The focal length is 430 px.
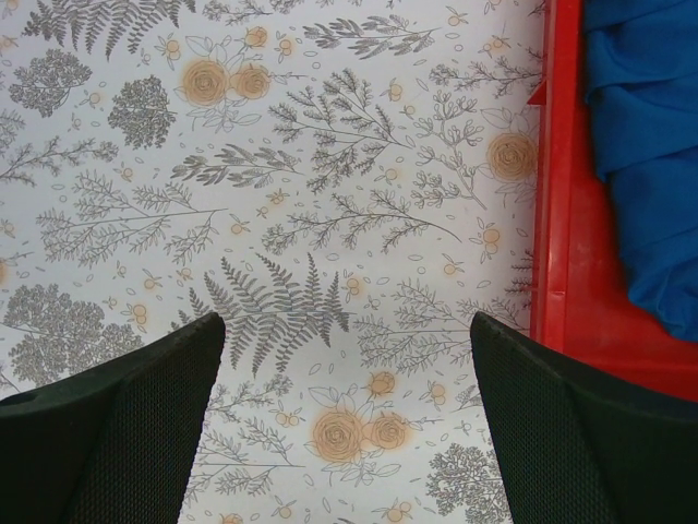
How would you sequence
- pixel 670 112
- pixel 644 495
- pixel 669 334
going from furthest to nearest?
pixel 669 334 → pixel 670 112 → pixel 644 495

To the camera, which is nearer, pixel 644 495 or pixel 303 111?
pixel 644 495

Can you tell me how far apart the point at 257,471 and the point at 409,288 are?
0.639 ft

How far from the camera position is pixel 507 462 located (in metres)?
0.114

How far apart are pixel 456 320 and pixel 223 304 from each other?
7.53 inches

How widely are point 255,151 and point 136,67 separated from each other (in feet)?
0.425

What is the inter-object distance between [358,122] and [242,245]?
0.138m

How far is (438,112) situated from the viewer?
13.64 inches

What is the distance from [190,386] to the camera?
11.9cm

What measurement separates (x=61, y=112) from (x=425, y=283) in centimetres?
34.6

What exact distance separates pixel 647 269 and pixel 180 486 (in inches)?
12.31

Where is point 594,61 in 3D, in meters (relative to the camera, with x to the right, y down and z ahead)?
(0.176, -0.147, 0.304)

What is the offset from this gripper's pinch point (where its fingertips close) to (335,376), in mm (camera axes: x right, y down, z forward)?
(-10, 70, 199)

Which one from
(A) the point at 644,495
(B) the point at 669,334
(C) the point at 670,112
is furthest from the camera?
(B) the point at 669,334

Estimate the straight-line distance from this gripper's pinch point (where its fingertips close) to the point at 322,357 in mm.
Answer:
208

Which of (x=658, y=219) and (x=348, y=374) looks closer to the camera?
(x=658, y=219)

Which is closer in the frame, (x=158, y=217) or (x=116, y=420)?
(x=116, y=420)

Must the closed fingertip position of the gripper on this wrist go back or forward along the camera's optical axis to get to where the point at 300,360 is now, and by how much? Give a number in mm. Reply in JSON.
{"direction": "forward", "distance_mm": 201}

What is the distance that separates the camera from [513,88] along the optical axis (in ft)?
1.124

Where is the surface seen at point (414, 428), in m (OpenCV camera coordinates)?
(0.053, 0.130, 0.343)

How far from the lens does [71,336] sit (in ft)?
1.194

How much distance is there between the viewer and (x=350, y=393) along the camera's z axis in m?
0.347

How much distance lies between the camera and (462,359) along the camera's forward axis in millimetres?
341

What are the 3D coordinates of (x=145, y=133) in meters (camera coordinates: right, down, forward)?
(-0.174, -0.113, 0.363)

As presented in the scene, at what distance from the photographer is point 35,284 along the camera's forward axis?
0.367m

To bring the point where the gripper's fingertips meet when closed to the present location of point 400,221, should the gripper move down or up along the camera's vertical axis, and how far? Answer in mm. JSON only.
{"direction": "up", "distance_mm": 56}

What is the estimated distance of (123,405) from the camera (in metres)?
0.084
